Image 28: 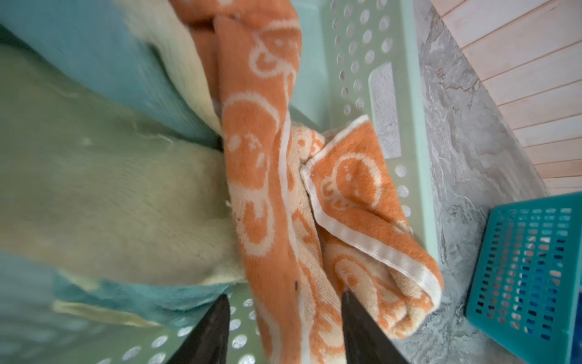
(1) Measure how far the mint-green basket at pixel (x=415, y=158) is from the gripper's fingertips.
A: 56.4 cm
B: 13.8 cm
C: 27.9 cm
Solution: B
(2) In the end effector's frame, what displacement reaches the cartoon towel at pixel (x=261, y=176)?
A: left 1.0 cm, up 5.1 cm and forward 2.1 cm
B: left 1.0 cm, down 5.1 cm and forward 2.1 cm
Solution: A
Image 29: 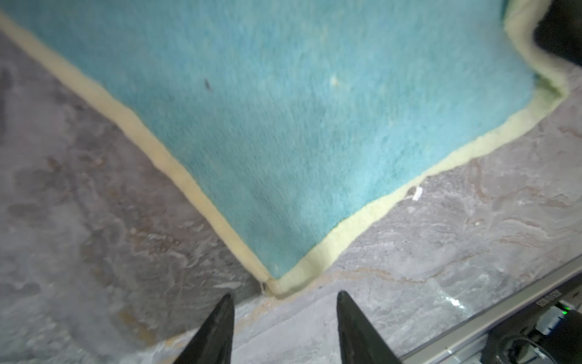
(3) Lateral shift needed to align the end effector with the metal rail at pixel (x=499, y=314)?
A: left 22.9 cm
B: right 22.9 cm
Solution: B
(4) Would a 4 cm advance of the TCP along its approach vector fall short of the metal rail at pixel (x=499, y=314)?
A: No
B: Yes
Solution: B
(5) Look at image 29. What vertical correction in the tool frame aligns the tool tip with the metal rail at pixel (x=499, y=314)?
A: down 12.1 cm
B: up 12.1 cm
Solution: A
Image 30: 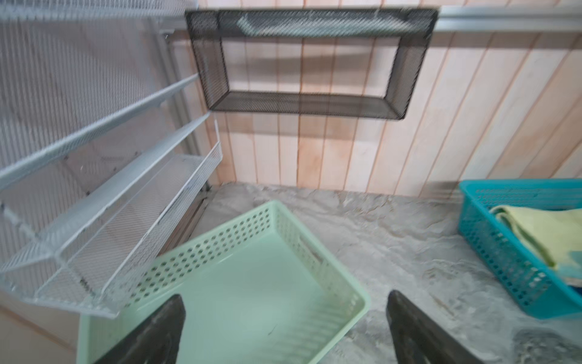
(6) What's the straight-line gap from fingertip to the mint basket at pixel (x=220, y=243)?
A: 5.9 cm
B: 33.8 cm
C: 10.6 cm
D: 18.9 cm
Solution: B
